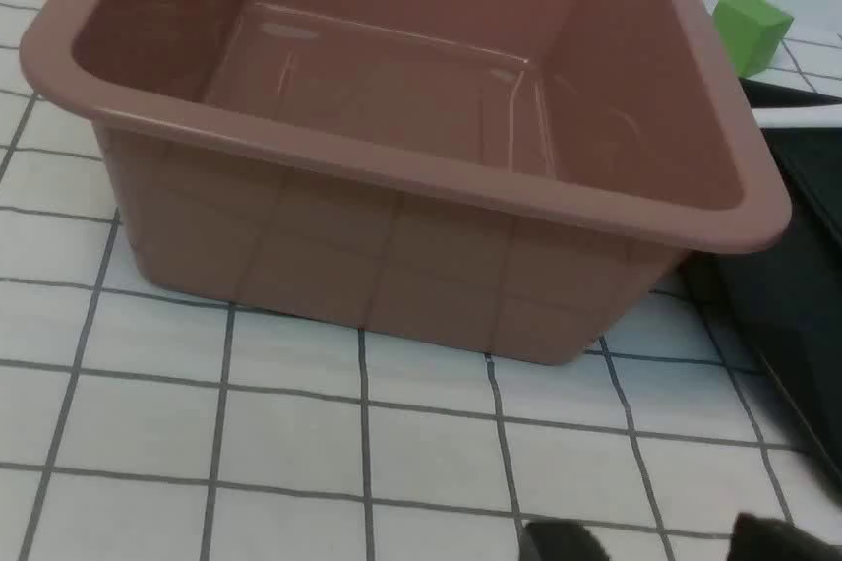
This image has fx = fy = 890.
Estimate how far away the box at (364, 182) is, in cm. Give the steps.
Physical size ≈ 20.4 cm
Endpoints: (111, 182), (782, 182)
Size in pixels = 782 − 111 = 671 px
Depth = focal length × physical size / size in pixels = 890 × 20.4 / 671 = 27.1 cm
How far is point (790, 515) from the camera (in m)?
0.297
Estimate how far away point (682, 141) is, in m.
0.316
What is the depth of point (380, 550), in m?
0.259
